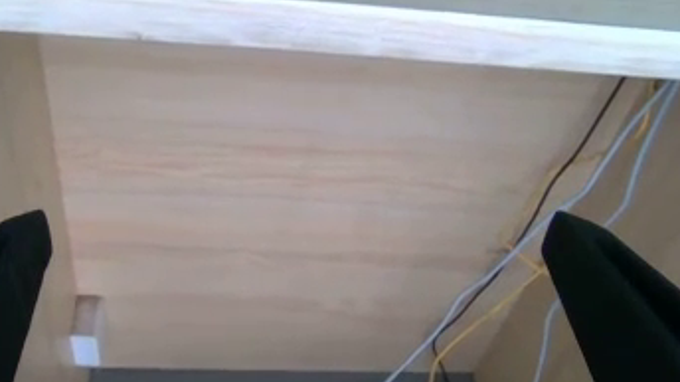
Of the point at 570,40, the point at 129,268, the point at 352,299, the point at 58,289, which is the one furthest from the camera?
the point at 352,299

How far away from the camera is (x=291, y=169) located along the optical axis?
2.805ft

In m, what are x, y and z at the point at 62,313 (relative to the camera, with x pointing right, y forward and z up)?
(-0.377, 0.836, -0.166)

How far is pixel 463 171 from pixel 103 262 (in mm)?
513

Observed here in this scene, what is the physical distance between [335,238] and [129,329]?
0.37 meters

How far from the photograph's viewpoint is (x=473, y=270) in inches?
41.32

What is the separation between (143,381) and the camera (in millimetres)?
1053

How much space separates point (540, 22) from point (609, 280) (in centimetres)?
15.2

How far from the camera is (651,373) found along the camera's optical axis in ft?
0.34

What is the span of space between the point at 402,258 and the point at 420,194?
0.414ft

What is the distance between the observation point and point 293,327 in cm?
107.1

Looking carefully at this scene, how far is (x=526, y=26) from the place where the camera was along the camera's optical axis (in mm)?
247

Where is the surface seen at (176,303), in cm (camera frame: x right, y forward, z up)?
(-25.6, 98.7, -17.7)

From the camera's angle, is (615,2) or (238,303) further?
(238,303)

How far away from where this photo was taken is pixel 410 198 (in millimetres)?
927

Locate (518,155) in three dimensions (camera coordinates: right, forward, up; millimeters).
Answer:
(227, 908, 42)

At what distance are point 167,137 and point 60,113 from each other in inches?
4.97

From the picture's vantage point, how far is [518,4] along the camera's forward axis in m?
0.25

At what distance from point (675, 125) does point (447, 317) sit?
453 millimetres

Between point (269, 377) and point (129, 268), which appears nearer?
point (129, 268)

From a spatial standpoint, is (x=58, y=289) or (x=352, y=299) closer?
(x=58, y=289)

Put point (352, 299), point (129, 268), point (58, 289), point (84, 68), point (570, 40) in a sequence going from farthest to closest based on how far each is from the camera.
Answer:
point (352, 299)
point (129, 268)
point (58, 289)
point (84, 68)
point (570, 40)

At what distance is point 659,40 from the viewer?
262 mm
